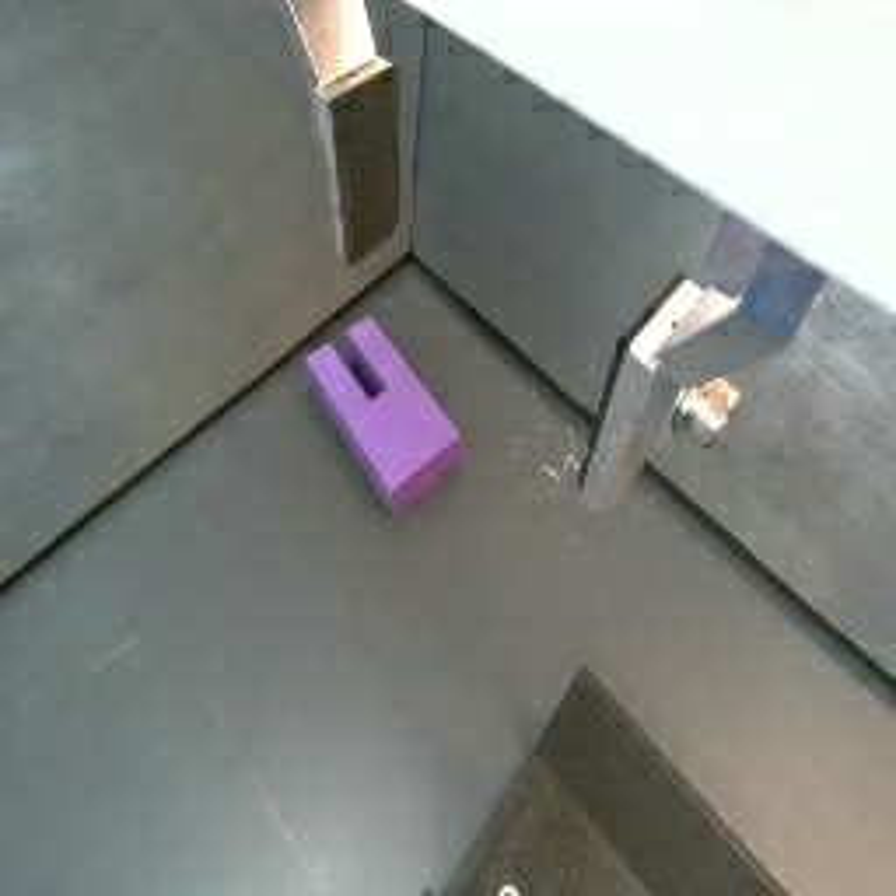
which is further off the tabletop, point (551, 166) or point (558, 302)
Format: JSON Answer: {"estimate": "point (551, 166)"}
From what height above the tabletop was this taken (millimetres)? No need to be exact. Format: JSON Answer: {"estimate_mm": 280}
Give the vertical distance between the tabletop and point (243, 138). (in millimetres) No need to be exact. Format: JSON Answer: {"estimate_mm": 88}
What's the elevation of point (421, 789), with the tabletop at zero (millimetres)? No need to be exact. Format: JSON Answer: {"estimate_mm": 0}
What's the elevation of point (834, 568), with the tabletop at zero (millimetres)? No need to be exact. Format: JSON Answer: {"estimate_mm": 23}
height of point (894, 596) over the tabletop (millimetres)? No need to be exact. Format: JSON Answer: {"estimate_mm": 27}
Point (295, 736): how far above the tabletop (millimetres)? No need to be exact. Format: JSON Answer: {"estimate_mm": 0}
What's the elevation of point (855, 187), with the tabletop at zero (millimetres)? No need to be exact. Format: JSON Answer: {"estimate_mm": 245}
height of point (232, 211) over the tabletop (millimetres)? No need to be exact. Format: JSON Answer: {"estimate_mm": 67}
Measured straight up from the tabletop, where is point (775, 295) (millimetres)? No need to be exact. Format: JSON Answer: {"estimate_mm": 222}
